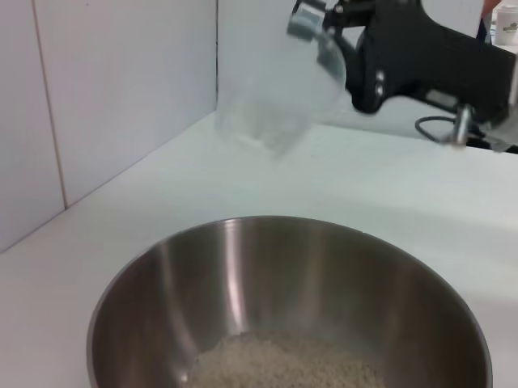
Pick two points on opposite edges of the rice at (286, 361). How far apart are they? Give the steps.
Physical span ≈ 12.1 cm
Opposite edges: (197, 361), (362, 361)
Apparent span = 362 - 197 = 165 px
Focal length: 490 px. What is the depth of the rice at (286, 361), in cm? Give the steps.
Depth = focal length * physical span / apparent span = 490 * 12.1 / 165 = 35.9 cm
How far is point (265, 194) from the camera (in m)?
0.607
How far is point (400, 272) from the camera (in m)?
0.353
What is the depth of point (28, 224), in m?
0.507
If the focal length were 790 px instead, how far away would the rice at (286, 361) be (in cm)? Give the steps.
Depth = focal length * physical span / apparent span = 790 * 12.1 / 165 = 57.9 cm
